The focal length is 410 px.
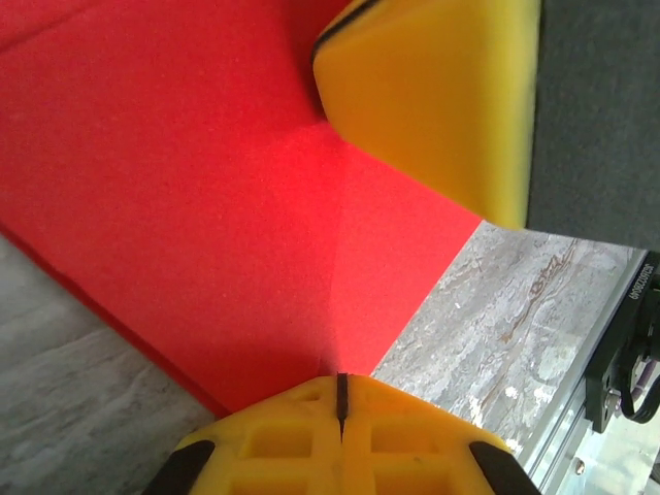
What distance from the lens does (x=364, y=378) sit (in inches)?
3.43

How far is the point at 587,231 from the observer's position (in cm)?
5.2

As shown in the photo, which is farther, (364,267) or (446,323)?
(446,323)

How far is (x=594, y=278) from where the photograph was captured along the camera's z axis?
0.757ft

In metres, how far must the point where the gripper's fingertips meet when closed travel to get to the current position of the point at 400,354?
0.026

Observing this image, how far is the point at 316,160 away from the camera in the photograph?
3.10 inches

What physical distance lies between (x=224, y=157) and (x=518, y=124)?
44 mm

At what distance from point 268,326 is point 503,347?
0.116 metres

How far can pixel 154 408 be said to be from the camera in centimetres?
6.6

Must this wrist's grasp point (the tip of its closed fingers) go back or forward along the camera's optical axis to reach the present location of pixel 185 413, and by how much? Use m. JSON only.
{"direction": "back", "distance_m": 0.023}

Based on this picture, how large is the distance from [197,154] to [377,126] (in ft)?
0.093

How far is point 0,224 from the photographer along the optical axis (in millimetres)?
48

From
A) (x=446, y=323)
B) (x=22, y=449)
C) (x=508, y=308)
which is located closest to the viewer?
(x=22, y=449)

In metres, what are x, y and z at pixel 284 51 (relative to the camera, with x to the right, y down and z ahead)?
(-0.009, -0.034, 0.069)

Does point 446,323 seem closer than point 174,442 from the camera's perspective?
No

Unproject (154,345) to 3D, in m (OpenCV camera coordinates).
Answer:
(-0.029, 0.016, 0.064)

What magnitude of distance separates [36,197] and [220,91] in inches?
1.17

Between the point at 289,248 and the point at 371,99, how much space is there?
1.26 inches

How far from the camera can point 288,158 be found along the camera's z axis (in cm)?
7.4

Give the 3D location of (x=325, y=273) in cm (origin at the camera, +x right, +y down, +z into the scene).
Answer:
(-0.2, 0.5, 8.6)

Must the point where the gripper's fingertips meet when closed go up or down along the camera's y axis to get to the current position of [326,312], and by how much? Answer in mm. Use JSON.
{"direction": "up", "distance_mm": 21}

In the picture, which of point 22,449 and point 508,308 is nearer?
point 22,449

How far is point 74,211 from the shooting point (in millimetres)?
53

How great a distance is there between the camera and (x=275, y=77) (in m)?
0.069

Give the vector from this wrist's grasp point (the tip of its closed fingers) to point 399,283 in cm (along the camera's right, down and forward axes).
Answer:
(1.5, -2.6, 1.1)

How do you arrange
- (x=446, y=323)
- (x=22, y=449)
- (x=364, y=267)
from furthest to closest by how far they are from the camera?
(x=446, y=323) → (x=364, y=267) → (x=22, y=449)
